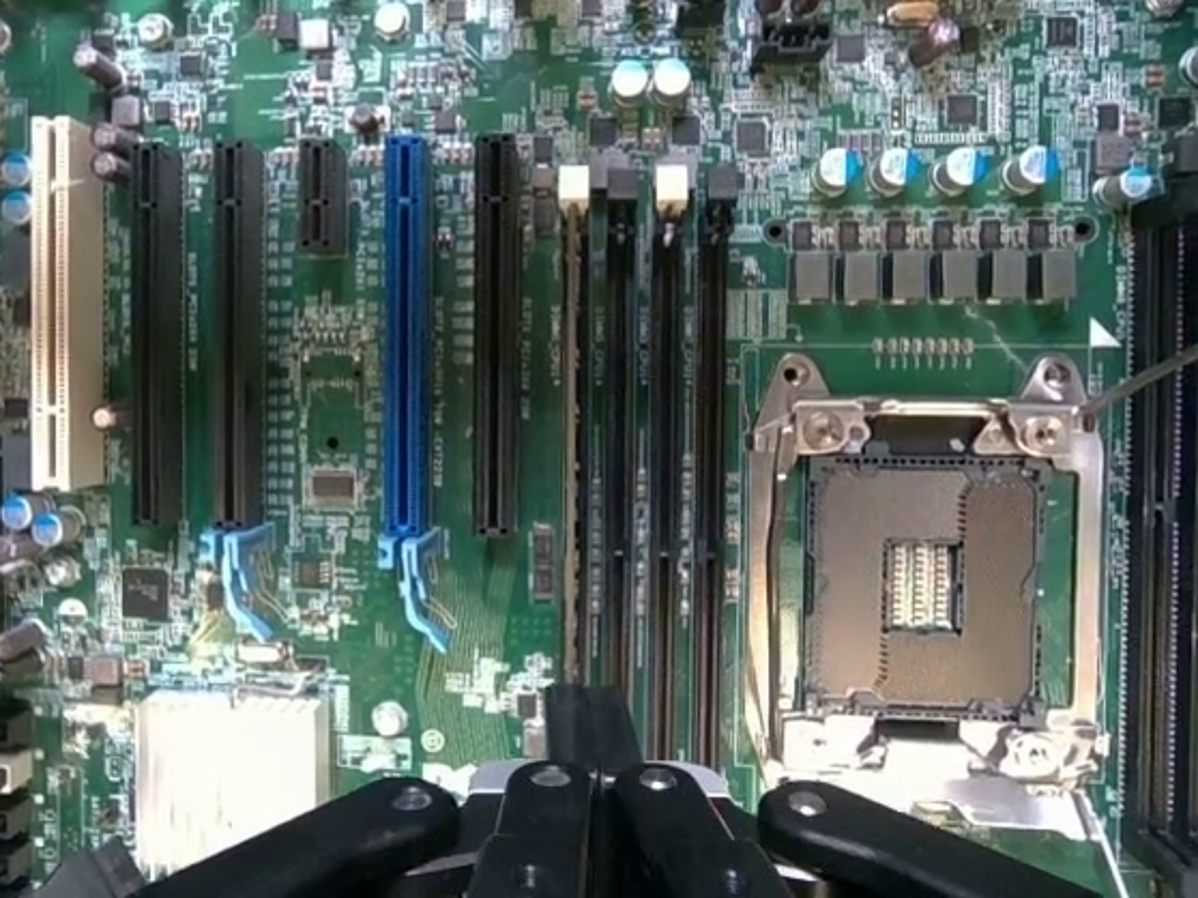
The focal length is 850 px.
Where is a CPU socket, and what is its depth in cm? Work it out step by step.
Pixel: (928, 587)
Endpoints: (743, 597), (1100, 597)
Apparent span = 1100 - 743 = 357 px
Actual span ≈ 7.8 cm
Distance = focal length * actual span / apparent span = 850 * 7.8 / 357 = 18.6 cm
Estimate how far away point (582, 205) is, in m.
0.179
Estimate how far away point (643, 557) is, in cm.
19.4
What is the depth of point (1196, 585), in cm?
18.1
